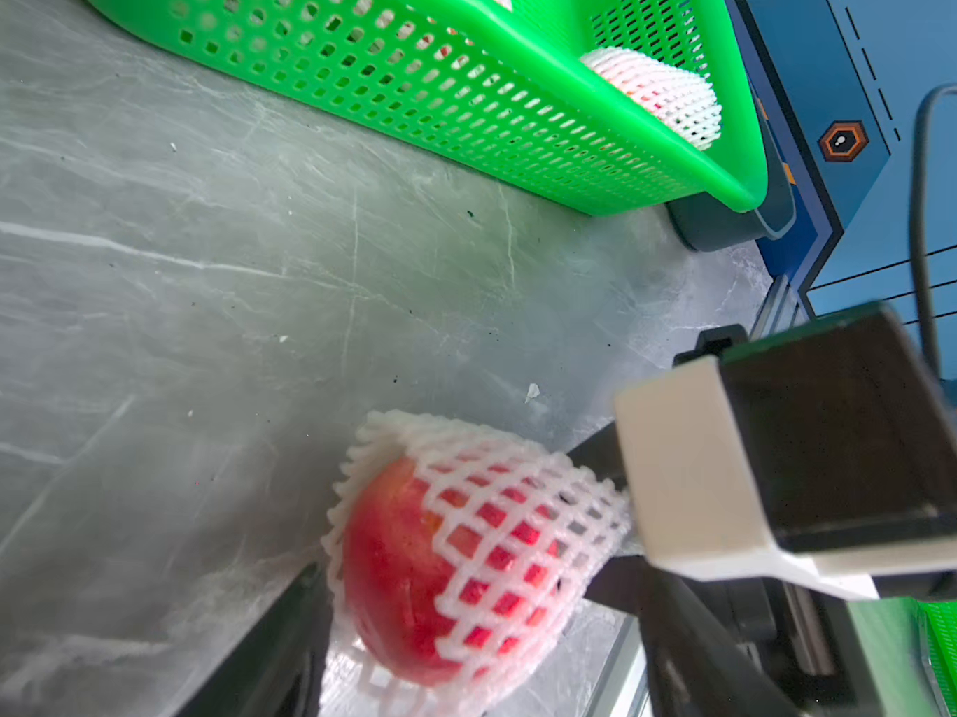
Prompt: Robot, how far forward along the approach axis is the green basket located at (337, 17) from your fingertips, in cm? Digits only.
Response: 10.7

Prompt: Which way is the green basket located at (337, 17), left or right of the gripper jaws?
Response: left

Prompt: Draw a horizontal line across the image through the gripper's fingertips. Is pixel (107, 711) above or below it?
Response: below

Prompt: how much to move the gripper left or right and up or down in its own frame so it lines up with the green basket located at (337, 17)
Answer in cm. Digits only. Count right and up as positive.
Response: (-4.7, 10.1)

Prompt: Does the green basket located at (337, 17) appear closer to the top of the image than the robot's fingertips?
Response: yes

